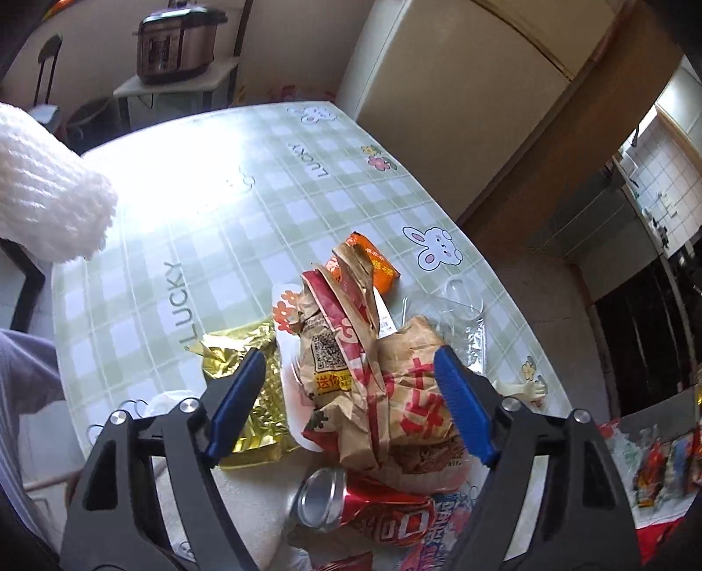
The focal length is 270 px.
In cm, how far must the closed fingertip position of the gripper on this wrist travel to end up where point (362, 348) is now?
0.8

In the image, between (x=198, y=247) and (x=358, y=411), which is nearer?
(x=358, y=411)

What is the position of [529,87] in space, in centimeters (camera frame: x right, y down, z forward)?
(43.8, -47.8, 42.1)

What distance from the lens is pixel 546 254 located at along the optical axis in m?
1.337

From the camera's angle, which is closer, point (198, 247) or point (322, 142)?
point (198, 247)

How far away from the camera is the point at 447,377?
0.097 m

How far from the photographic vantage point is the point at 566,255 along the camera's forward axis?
4.491 feet

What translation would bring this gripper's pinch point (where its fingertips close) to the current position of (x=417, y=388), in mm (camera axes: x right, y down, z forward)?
(35, 22, 7)

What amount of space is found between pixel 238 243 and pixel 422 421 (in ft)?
0.837

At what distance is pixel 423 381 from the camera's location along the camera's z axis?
141 mm

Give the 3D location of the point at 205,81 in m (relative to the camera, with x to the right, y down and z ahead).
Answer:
(-0.448, -0.614, 0.566)

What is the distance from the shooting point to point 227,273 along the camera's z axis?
26.2cm

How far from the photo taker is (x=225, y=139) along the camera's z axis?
0.361m

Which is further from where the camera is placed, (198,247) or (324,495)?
(198,247)

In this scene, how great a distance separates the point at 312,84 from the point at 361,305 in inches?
46.73

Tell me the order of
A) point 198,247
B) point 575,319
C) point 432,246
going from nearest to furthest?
point 198,247 → point 432,246 → point 575,319

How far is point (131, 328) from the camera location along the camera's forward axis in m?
0.198

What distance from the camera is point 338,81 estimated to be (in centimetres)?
94.1

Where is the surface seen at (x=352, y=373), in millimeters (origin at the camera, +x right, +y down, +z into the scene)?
(1, 45, 127)

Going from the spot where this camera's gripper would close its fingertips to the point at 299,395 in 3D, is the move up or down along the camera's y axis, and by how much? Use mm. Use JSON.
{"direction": "down", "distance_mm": 37}

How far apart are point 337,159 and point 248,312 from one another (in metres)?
0.294

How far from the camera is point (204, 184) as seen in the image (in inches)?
12.08

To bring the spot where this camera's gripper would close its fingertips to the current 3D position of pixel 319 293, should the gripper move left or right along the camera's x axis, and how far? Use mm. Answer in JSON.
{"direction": "left", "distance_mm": 19}

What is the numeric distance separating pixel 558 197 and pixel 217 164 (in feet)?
3.385

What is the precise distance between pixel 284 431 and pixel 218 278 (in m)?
0.175

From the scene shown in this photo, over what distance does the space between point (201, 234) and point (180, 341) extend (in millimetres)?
126

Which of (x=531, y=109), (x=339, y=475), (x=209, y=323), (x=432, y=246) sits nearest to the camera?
(x=339, y=475)
